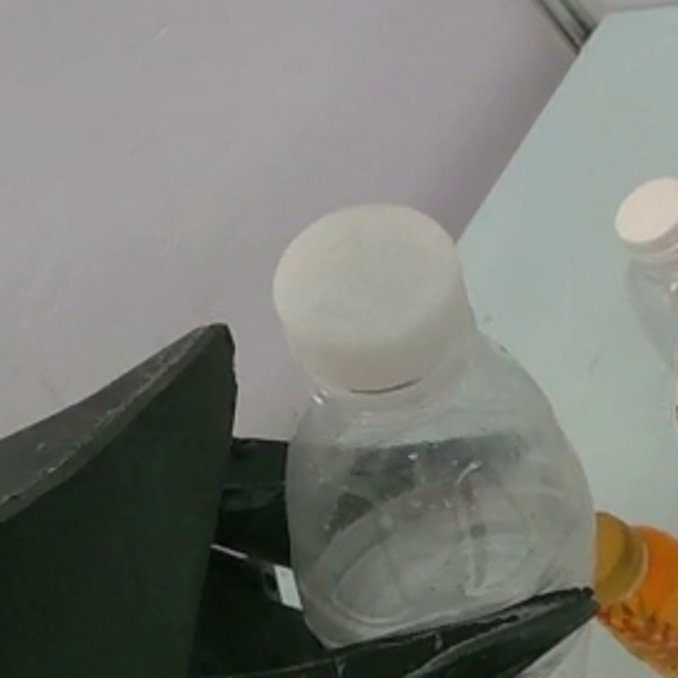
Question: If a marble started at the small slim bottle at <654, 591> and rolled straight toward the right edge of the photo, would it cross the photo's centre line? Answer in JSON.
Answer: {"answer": "no"}

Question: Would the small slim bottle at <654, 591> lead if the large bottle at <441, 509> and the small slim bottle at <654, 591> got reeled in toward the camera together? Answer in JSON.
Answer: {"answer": "no"}

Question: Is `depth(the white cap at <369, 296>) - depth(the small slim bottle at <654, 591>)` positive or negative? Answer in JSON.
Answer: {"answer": "negative"}

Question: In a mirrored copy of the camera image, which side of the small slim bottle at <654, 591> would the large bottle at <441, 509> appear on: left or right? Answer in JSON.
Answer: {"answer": "right"}

